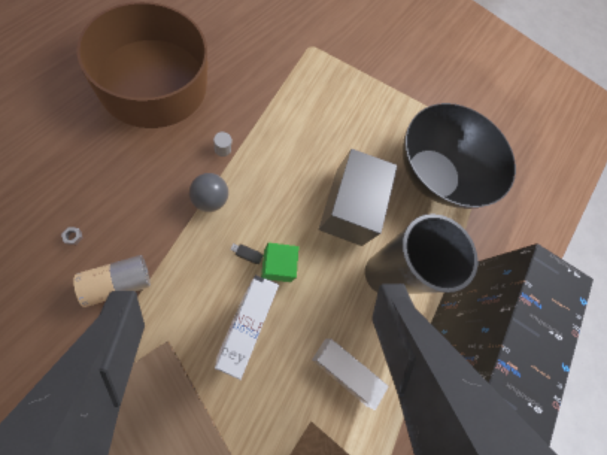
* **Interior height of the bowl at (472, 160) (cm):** 6
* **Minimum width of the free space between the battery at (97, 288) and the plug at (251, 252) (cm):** 9
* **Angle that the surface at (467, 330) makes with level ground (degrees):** 90
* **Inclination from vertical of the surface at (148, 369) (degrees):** 90
